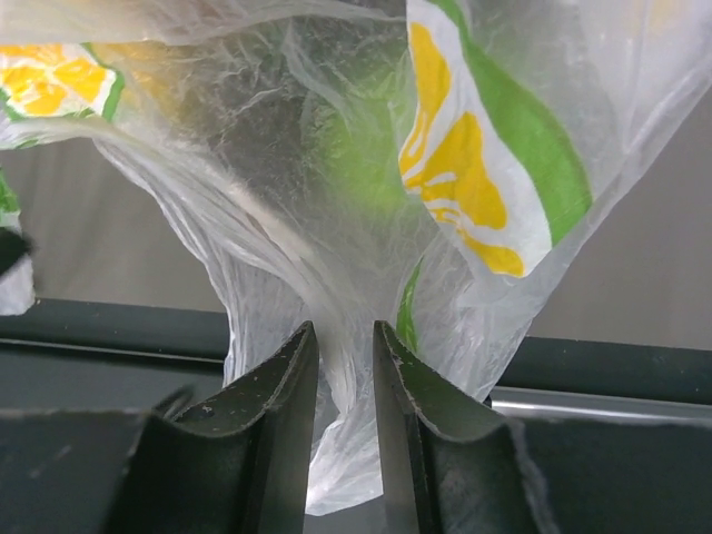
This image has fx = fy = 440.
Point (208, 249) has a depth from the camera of 9.8 inches.
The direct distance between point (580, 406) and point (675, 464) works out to 9.6 inches.
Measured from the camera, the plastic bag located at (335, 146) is 8.1 inches away.
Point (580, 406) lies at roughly 9.6 inches from the camera.
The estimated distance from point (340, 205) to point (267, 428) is 6.1 inches.
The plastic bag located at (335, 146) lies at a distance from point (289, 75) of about 1.5 inches.
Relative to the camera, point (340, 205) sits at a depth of 8.2 inches.
